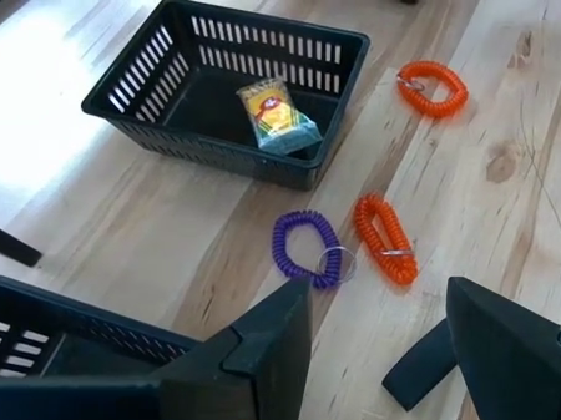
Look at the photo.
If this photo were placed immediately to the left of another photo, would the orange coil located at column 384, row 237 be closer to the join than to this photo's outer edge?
yes
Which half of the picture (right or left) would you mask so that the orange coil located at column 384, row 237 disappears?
right
